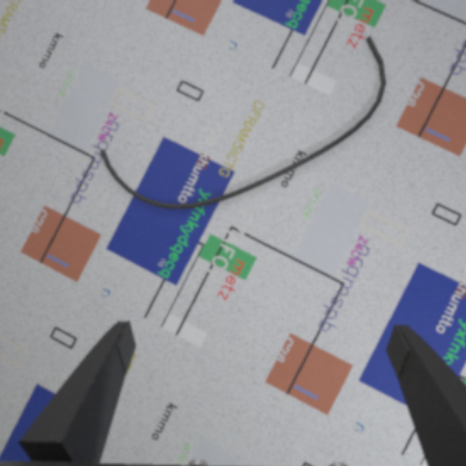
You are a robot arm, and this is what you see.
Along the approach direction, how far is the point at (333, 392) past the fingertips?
0.106 metres

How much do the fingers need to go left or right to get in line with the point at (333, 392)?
0.081 metres to the right

